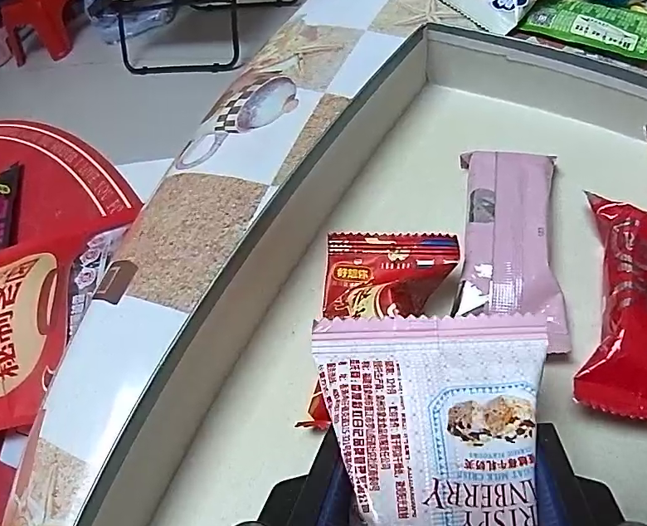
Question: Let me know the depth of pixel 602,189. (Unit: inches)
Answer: Maybe 7.3 in.

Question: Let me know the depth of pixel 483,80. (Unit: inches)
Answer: Maybe 9.0 in.

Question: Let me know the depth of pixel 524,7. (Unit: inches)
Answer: Maybe 10.4 in.

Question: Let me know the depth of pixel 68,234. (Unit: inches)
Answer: Maybe 15.3 in.

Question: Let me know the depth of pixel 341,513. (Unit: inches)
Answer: Maybe 3.6 in.

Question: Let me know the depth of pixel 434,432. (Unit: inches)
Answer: Maybe 3.9 in.

